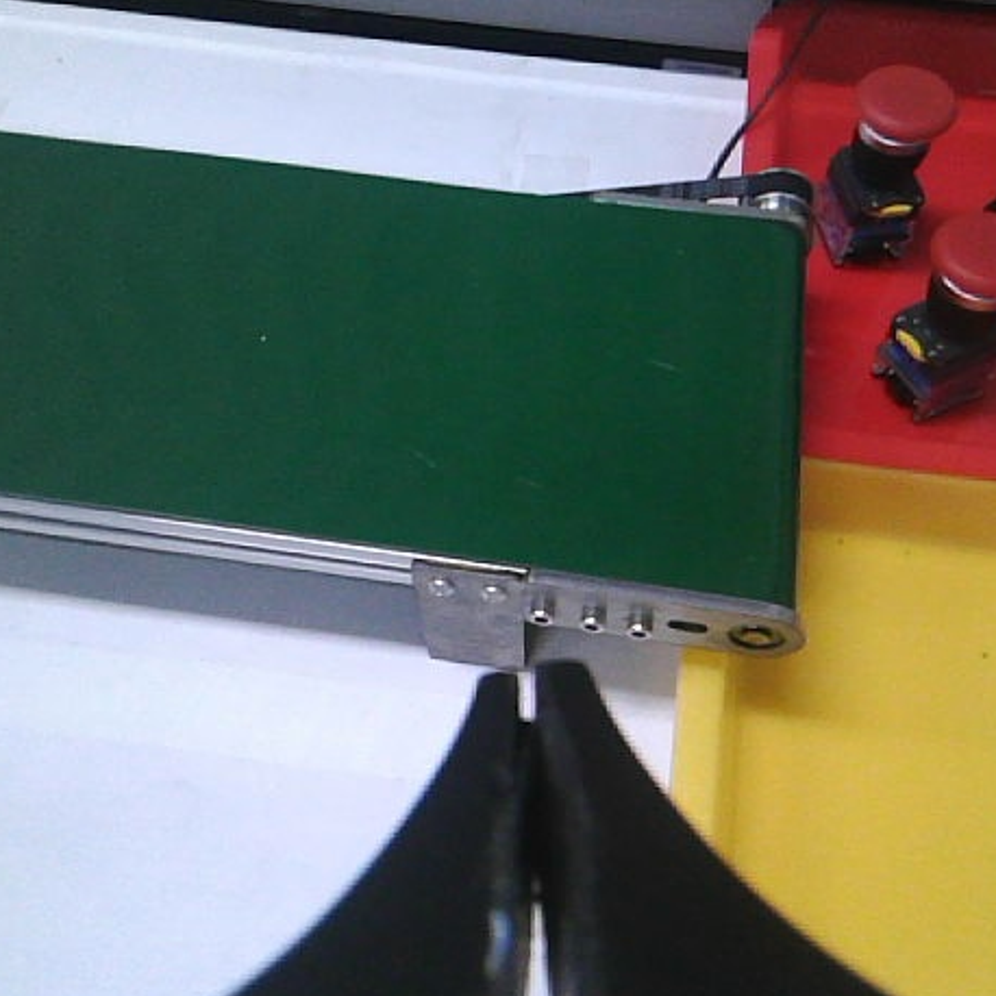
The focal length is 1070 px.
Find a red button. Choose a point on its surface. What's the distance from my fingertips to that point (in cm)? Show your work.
Where the fingertips would meet: pixel (551, 753), depth ≈ 11.7 cm
Red button: pixel (905, 103), depth ≈ 39.8 cm
Forward = object depth - fingertip depth = 39.8 - 11.7 = 28.1 cm
Right of the fingertips ≈ 13.8 cm
Down from the fingertips ≈ -16.4 cm
Distance = sqrt(forward^2 + right^2 + down^2) = sqrt(28.1^2 + 13.8^2 + (-16.4)^2) = 35.3 cm
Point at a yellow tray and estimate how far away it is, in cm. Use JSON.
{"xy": [973, 788], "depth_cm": 33.9}
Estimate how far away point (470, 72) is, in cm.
53.1
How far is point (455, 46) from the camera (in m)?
0.542
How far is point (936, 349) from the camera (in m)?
0.381
